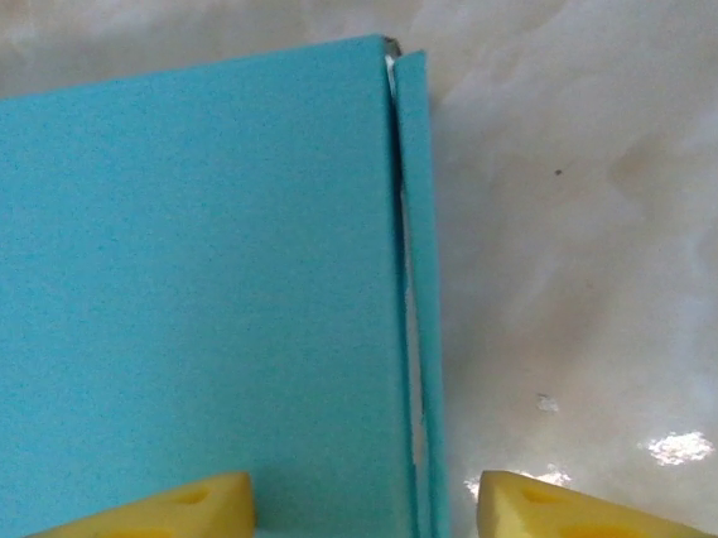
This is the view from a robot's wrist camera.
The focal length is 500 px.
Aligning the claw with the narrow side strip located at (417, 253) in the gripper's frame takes 0.9 cm to the right and 4.3 cm up.
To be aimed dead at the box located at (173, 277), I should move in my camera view up.
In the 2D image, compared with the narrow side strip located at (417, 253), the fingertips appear lower.
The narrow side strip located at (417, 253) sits 8.7 cm from the camera.
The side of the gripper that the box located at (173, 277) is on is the left.
